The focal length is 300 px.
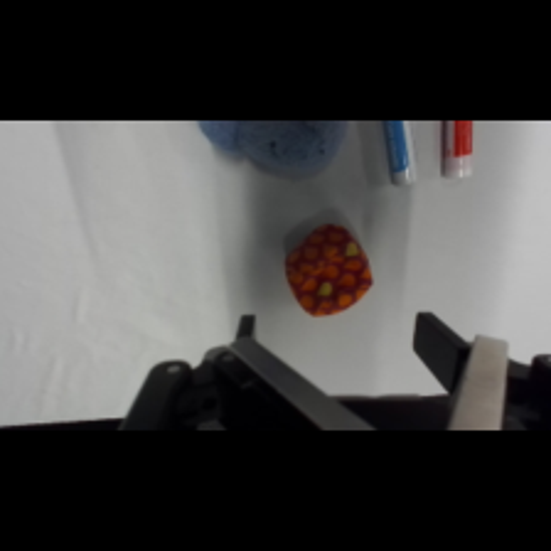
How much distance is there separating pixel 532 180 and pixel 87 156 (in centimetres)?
36.1

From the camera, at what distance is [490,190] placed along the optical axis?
24.6 cm

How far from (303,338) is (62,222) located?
0.239 metres

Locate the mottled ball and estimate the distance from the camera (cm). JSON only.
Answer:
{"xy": [328, 269], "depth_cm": 21.8}

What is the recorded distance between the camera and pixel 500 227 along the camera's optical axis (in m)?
0.257

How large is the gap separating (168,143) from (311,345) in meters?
0.219

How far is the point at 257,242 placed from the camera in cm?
26.1

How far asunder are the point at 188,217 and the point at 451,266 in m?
0.237

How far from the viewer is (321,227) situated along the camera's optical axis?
0.760 ft

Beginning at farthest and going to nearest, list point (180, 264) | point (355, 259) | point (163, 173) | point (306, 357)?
point (306, 357)
point (180, 264)
point (163, 173)
point (355, 259)

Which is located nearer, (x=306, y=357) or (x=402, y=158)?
(x=402, y=158)

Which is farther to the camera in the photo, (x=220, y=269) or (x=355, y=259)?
(x=220, y=269)

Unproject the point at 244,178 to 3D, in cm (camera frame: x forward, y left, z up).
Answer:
(24.3, 2.6, 8.3)

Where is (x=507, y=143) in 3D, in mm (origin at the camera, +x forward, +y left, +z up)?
(234, -182, 107)

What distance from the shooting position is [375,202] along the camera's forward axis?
25.0 centimetres

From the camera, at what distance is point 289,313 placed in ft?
0.933

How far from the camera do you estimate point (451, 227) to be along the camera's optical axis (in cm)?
25.7

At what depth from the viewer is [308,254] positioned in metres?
0.218
